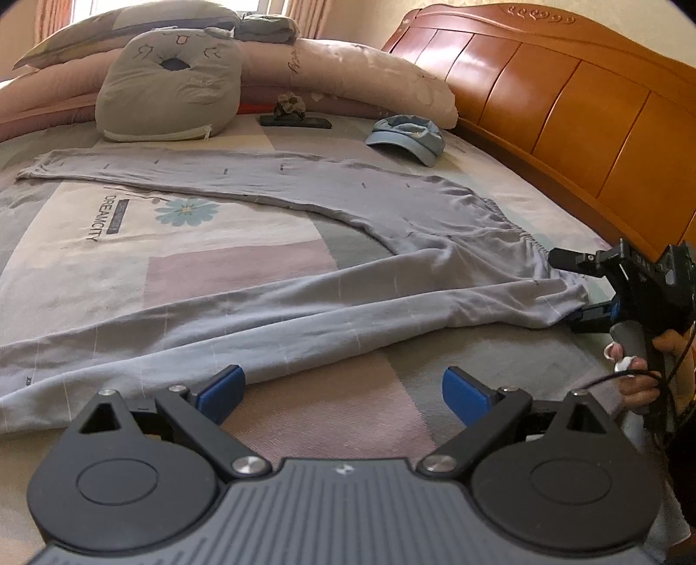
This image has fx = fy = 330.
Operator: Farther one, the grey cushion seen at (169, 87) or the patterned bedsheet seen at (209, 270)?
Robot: The grey cushion is the farther one.
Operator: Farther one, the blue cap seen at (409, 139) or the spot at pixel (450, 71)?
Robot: The spot at pixel (450, 71) is the farther one.
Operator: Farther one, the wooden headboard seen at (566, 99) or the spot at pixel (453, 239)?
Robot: The wooden headboard seen at (566, 99) is the farther one.
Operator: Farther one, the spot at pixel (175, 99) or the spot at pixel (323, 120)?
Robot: The spot at pixel (323, 120) is the farther one.
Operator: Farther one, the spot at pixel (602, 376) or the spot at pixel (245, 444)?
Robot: The spot at pixel (602, 376) is the farther one.
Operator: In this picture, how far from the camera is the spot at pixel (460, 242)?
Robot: 368 mm.
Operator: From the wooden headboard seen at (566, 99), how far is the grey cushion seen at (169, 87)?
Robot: 999 mm or so.
